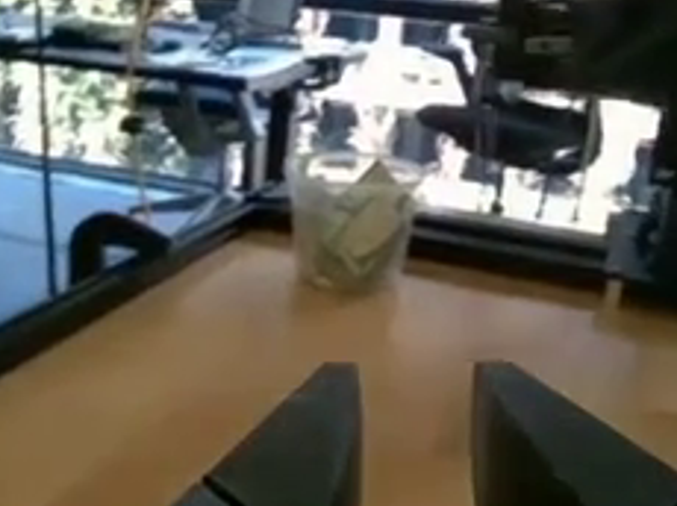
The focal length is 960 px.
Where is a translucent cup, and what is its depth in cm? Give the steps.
Location: (354, 189)
Edges: (292, 223), (410, 223)
Apparent span = 410 - 292 = 118 px
Actual span ≈ 8.7 cm
Depth = focal length × actual span / apparent span = 960 × 8.7 / 118 = 70.8 cm
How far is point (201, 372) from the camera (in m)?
0.568
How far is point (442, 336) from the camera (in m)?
0.648
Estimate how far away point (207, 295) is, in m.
0.691
